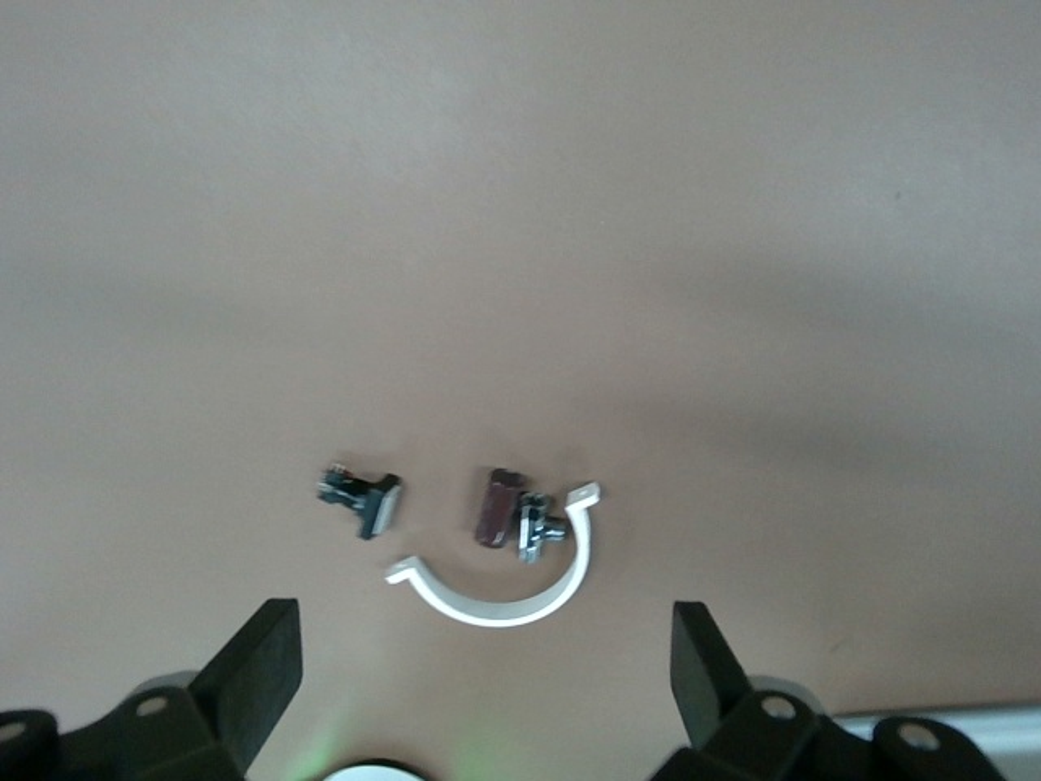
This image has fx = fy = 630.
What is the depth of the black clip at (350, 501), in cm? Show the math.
True size: about 6.5 cm
Edge pixels: (319, 496), (396, 509)
Size in pixels = sqrt((396 - 319)^2 + (509 - 496)^2) = 78 px
Distance from the camera = focal length * true size / size in pixels = 630 * 6.5 / 78 = 52.5 cm
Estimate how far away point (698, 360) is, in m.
0.485
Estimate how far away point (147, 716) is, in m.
0.101
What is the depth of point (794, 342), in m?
0.475
